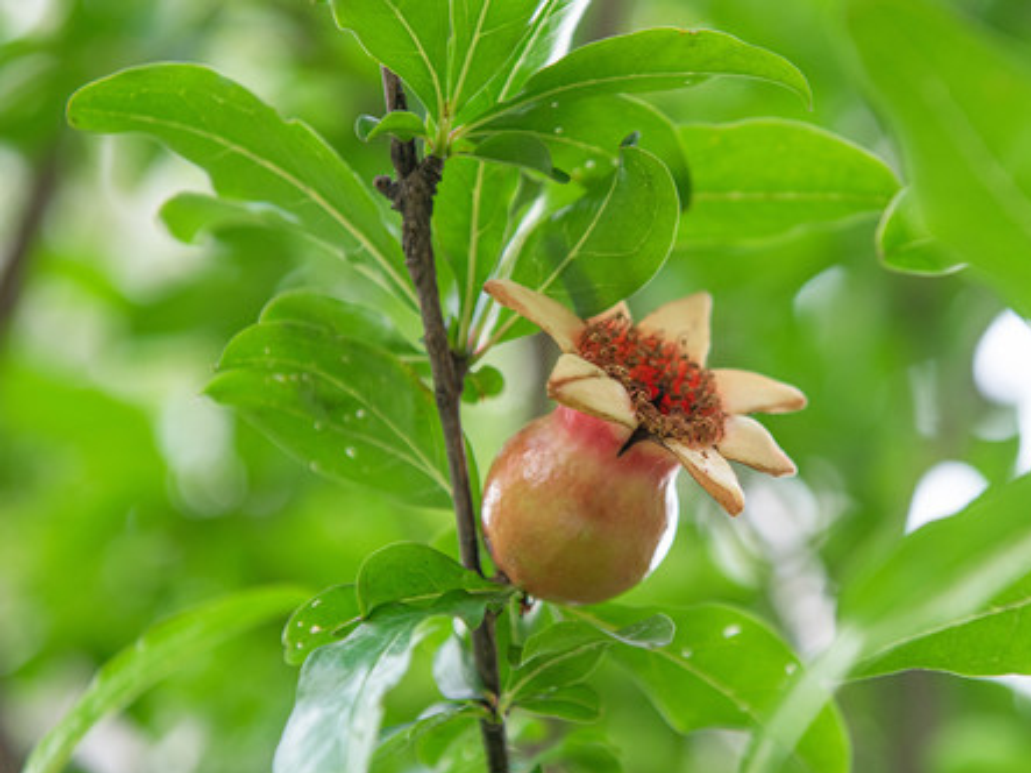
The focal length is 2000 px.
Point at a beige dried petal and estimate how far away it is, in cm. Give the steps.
Pixel: (538, 310)
Edges: (489, 280), (578, 336)
Apparent size = sqrt((578 - 489)^2 + (336 - 280)^2) = 105 px
True size: about 1.5 cm
Depth = focal length * true size / apparent size = 2000 * 1.5 / 105 = 28.6 cm
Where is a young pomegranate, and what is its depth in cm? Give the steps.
Pixel: (620, 445)
Edges: (515, 583), (708, 296)
Apparent size = sqrt((708 - 515)^2 + (583 - 296)^2) = 346 px
True size: about 5.0 cm
Depth = focal length * true size / apparent size = 2000 * 5.0 / 346 = 28.9 cm
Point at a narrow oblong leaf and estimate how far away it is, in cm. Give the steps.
Pixel: (250, 157)
Edges: (105, 77), (413, 292)
Apparent size = sqrt((413 - 105)^2 + (292 - 77)^2) = 376 px
True size: about 5.5 cm
Depth = focal length * true size / apparent size = 2000 * 5.5 / 376 = 29.3 cm
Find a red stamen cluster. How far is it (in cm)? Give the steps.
Pixel: (657, 380)
Edges: (589, 324), (720, 436)
Apparent size = sqrt((720 - 589)^2 + (436 - 324)^2) = 172 px
True size: about 2.5 cm
Depth = focal length * true size / apparent size = 2000 * 2.5 / 172 = 29.1 cm
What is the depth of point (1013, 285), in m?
0.224
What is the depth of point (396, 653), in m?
0.263
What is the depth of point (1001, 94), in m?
0.212
